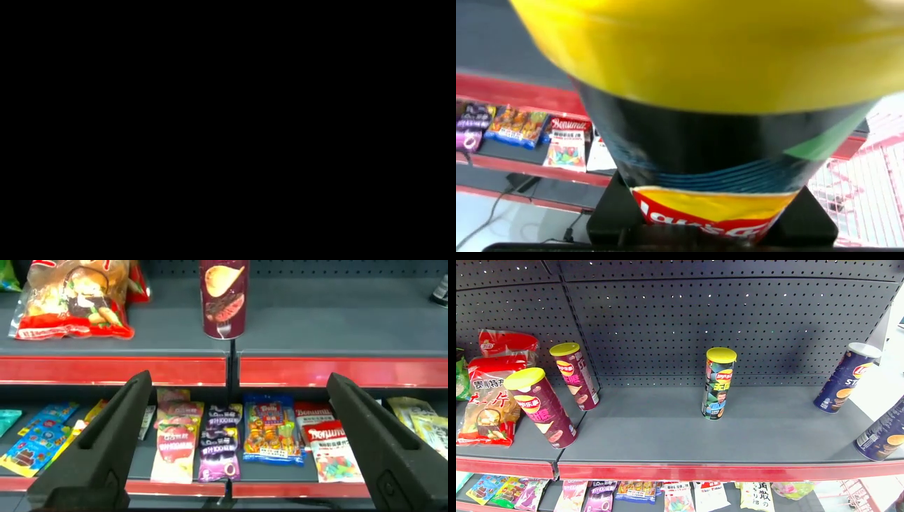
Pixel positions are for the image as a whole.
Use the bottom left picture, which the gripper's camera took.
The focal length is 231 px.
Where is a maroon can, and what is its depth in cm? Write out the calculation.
Pixel: (223, 298)
Edge pixels: (201, 299), (246, 299)
Apparent size = 246 - 201 = 45 px
Physical size ≈ 6.0 cm
Depth = focal length * physical size / apparent size = 231 * 6.0 / 45 = 30.8 cm
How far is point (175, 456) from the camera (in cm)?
62.6
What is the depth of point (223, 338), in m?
0.330
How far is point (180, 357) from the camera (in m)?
0.306
